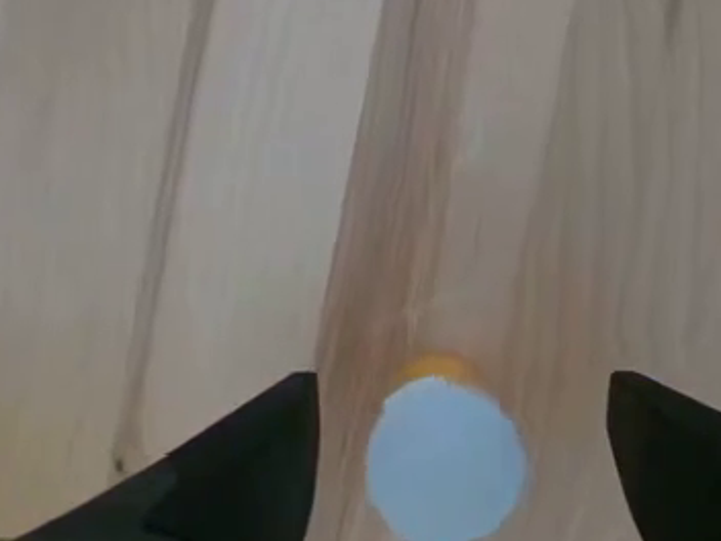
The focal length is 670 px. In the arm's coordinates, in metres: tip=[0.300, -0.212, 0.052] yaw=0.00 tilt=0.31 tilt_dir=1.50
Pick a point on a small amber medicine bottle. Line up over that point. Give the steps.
Small amber medicine bottle: at (445, 458)
Where the gripper would land: (468, 404)
Gap right in the image ≈ -0.004 m
Gap up in the image ≈ -0.008 m
Image right, in the arm's axes = (cos(yaw), sin(yaw)) = (cos(0.00), sin(0.00)) = (1.000, 0.000)
Image up, in the arm's axes = (-sin(yaw), cos(yaw)) = (0.000, 1.000)
Move = gap right × image right + gap up × image up = -0.004 × (1.000, 0.000) + (-0.008) × (0.000, 1.000) = (-0.004, -0.008) m
Target = tip + move = (0.300, -0.212) + (-0.004, -0.008) = (0.296, -0.220) m
Length of the move = √((-0.004)² + (-0.008)²) = 0.009 m
Lined up already (within 0.02 m)? 0.009 < 0.02, so yes
